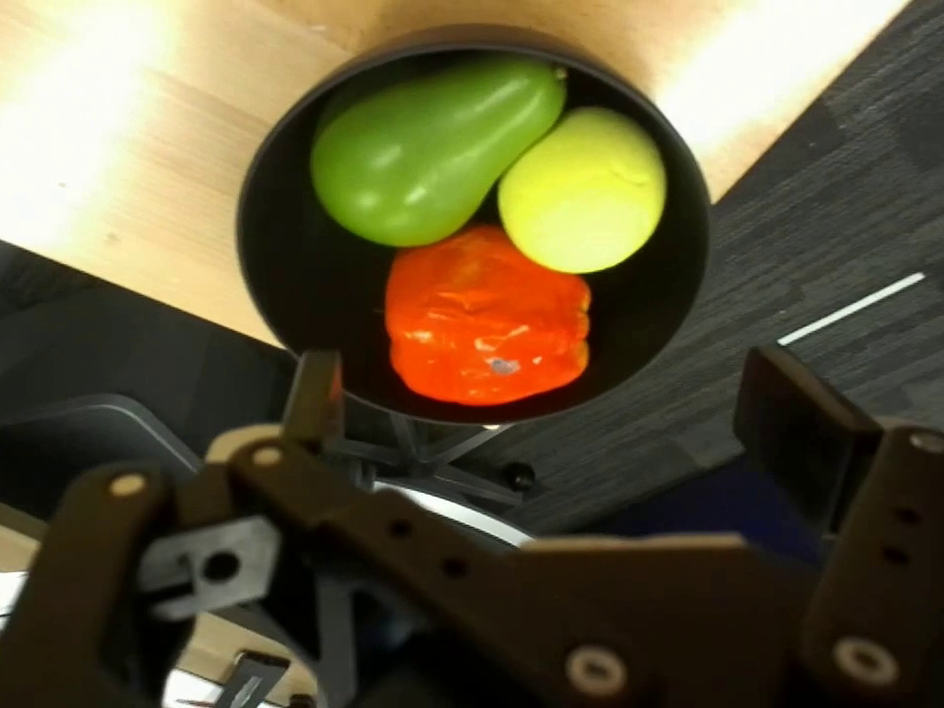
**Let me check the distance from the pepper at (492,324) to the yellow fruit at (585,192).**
It's about 5.8 centimeters.

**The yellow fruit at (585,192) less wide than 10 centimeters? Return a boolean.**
True

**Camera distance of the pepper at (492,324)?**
Roughly 26.8 centimeters from the viewpoint.

